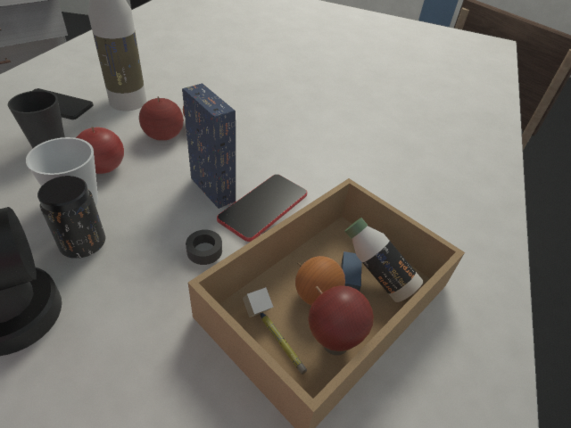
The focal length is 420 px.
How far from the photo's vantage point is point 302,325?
543 millimetres

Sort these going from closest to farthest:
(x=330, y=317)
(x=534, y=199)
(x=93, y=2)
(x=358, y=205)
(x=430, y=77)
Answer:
(x=330, y=317)
(x=358, y=205)
(x=93, y=2)
(x=430, y=77)
(x=534, y=199)

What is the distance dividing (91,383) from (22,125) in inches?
17.99

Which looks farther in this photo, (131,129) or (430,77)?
(430,77)

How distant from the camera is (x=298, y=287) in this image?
1.768 feet

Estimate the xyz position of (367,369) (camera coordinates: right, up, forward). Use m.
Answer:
(0.097, -0.185, 0.498)

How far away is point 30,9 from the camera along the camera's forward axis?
1653mm

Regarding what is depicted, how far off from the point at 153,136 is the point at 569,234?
1880mm

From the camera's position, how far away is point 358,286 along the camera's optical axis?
22.56 inches

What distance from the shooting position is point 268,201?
69.9cm

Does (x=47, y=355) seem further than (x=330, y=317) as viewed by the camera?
Yes

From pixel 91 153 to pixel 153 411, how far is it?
37.1 centimetres

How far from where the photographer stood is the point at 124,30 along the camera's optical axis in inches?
30.42

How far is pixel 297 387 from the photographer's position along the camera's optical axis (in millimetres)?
411

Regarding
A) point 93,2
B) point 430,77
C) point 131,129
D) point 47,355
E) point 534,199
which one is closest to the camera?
point 47,355

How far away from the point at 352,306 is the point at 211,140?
1.027 ft

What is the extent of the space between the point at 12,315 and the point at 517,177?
33.52 inches

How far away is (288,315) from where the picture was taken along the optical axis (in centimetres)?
55.2

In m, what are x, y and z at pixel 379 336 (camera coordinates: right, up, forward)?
(0.103, -0.134, 0.458)

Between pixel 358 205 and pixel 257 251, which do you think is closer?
pixel 257 251

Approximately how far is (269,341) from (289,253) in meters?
0.147

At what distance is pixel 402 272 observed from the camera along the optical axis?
1.799 feet

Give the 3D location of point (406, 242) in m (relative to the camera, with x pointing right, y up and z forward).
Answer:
(0.177, -0.042, 0.616)
